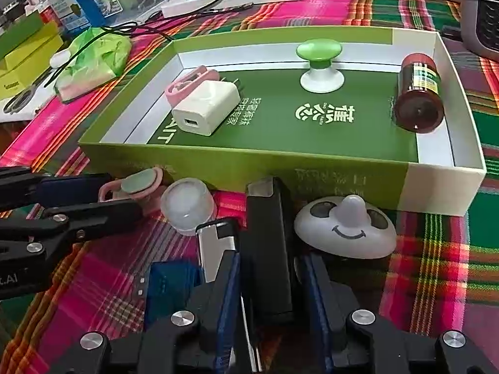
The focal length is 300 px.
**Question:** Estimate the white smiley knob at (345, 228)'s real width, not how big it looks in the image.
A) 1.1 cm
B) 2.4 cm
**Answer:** B

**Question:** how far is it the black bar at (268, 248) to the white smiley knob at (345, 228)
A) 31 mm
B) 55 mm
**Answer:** A

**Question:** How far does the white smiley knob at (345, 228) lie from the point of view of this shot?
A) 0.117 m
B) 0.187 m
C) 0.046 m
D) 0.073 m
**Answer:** A

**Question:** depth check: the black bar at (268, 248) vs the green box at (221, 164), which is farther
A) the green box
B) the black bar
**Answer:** A

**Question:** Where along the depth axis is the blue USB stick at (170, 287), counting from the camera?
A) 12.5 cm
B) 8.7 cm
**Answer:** A

